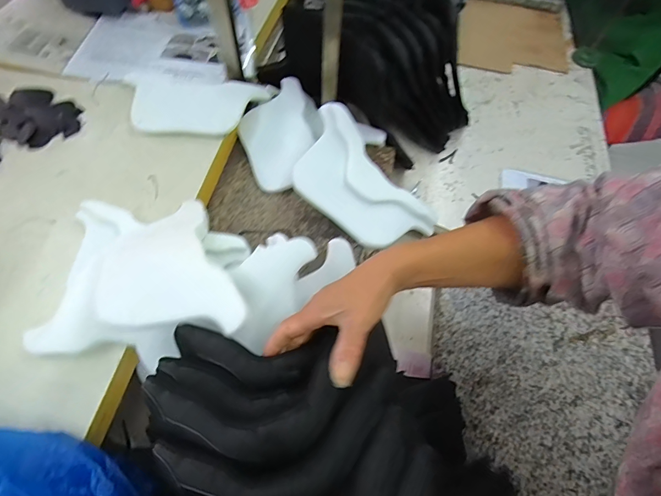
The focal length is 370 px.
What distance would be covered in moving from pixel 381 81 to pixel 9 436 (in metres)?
0.612

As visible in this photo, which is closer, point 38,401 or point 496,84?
point 38,401

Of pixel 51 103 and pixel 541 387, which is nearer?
pixel 541 387

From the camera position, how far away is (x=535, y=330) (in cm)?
51.2

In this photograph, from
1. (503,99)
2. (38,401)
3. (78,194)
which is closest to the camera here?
(38,401)

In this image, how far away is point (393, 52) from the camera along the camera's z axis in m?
0.572

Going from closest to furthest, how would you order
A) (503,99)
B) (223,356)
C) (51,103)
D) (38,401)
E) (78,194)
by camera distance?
1. (223,356)
2. (38,401)
3. (78,194)
4. (51,103)
5. (503,99)

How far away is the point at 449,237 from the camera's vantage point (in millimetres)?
324

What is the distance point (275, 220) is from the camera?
56.0cm

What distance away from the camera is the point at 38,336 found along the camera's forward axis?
1.358 feet

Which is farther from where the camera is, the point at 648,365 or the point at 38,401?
the point at 648,365

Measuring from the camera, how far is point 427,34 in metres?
0.591

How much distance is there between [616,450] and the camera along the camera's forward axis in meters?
0.445

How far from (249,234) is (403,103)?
33.2cm

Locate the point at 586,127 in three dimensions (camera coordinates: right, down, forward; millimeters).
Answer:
(516, -242, 741)

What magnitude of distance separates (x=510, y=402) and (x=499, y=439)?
0.047 metres

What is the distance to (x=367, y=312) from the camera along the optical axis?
30.8 cm

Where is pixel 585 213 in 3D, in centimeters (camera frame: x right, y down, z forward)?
(21.1, -2.9, 30.4)

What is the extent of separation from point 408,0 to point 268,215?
44.0cm

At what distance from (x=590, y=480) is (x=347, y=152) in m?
0.509

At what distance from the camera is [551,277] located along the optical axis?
309mm

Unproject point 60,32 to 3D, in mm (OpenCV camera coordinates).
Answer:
(-535, -427, 730)

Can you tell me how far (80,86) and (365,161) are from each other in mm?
524
